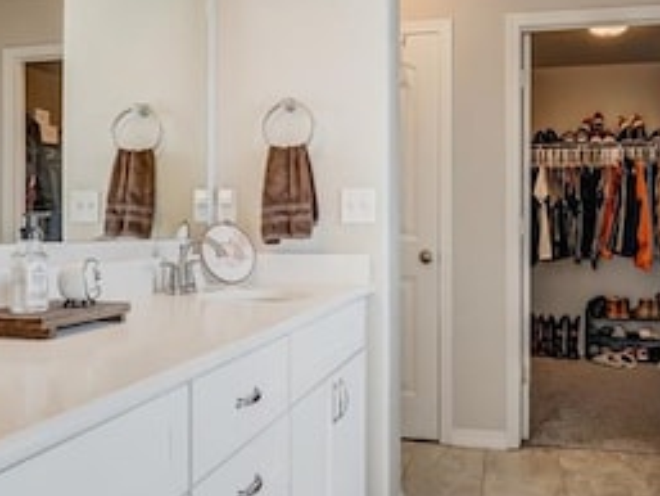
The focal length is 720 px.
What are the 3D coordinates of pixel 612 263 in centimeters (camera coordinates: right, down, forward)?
(231, 13, 611)

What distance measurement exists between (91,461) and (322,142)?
5.88 ft

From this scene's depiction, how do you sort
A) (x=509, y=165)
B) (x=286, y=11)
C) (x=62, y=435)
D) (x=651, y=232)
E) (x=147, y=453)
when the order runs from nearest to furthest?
(x=62, y=435)
(x=147, y=453)
(x=286, y=11)
(x=509, y=165)
(x=651, y=232)

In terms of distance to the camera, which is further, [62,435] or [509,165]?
[509,165]

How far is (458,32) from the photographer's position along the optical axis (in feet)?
11.9

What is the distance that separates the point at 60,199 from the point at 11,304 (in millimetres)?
430

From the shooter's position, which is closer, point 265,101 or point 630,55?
point 265,101

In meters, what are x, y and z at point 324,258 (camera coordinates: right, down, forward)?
(-0.02, 0.04, 2.46)

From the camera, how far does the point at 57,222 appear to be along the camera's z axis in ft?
5.82

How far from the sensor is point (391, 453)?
2526 mm

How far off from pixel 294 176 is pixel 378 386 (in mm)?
764

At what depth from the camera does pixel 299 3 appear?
2498 millimetres

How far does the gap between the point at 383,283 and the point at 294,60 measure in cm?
83

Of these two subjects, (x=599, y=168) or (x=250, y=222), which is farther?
(x=599, y=168)

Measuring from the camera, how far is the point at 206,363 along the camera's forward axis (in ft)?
3.59

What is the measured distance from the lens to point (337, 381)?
195cm

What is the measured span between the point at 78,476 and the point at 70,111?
1.22 metres

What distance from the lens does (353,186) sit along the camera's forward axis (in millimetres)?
2451

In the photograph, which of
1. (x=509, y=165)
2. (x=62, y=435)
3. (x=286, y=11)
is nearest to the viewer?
(x=62, y=435)

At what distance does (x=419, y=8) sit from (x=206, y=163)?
1.70 metres

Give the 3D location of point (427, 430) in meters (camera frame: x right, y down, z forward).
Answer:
(0.47, 0.91, 3.63)

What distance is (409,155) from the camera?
3687 mm

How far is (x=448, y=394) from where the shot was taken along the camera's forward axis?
3616mm
